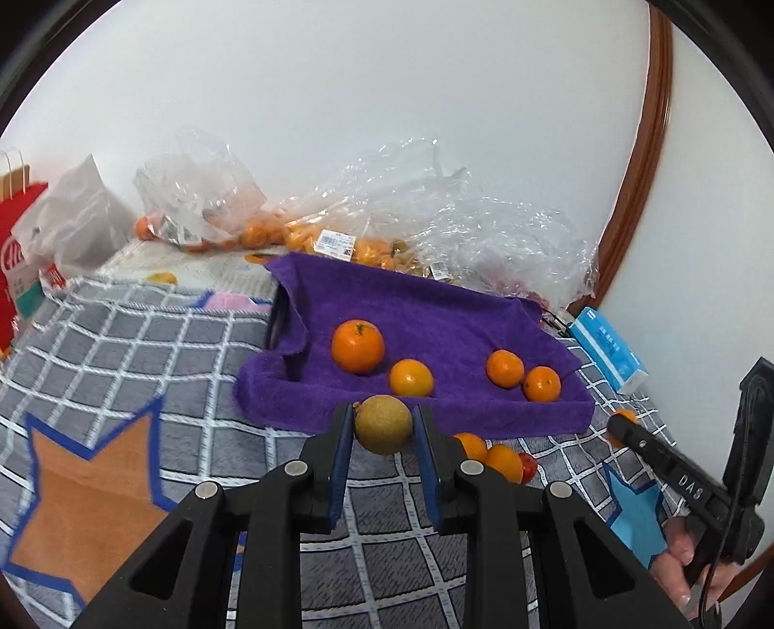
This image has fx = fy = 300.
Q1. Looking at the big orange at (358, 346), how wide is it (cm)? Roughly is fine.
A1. 4

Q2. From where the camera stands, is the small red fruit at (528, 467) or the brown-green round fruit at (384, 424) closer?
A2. brown-green round fruit

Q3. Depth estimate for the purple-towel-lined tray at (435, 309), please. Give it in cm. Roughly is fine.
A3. 38

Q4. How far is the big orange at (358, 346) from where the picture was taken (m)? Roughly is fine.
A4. 0.22

